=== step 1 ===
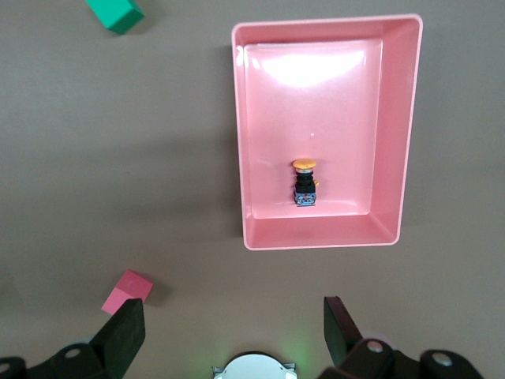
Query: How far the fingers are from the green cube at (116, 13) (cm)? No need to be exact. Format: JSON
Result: {"answer_cm": 44}
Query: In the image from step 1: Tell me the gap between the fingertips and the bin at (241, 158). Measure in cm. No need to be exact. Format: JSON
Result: {"answer_cm": 29}
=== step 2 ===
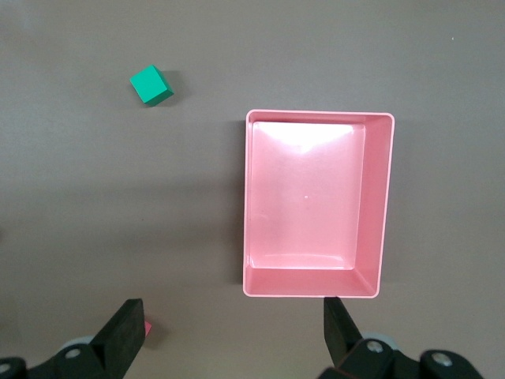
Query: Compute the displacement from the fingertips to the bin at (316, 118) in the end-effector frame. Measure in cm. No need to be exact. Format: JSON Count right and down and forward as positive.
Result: {"right_cm": 13, "down_cm": -14, "forward_cm": 40}
